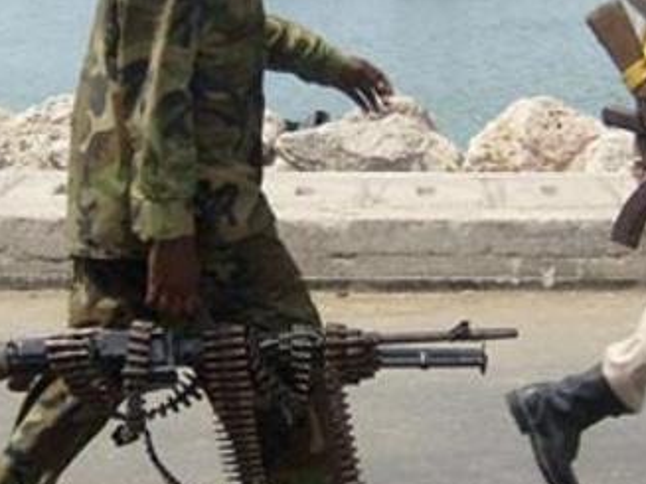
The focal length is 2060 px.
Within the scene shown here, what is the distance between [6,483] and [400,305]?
3.55 meters

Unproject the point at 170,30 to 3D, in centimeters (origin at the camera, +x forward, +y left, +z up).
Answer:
(403, 30, 41)

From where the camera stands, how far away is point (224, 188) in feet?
13.8

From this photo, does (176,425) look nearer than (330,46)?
No

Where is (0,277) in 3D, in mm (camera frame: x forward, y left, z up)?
(7969, 1248, -138)

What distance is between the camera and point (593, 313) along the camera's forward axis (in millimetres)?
7502

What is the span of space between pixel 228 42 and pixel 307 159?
6582 mm

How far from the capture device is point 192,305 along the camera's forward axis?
4.19 m

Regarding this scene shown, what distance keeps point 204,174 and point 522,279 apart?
12.3 ft

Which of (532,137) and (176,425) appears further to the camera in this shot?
(532,137)

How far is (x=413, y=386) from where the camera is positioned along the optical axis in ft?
21.4

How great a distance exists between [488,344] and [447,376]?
0.56 meters

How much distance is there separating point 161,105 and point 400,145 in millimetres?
6796

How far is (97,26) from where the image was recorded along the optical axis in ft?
13.8

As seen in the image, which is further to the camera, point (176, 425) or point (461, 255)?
point (461, 255)

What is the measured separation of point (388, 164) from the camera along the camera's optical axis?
10.7 metres

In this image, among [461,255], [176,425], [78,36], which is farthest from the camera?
[78,36]

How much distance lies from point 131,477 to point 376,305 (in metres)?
2.30

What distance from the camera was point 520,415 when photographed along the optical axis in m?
5.19

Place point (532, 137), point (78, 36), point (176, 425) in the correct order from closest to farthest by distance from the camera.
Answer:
point (176, 425), point (532, 137), point (78, 36)

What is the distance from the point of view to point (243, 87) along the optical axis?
423cm

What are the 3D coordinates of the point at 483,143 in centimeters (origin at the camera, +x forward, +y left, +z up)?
(1266, -98, 61)

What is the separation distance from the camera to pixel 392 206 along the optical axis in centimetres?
818
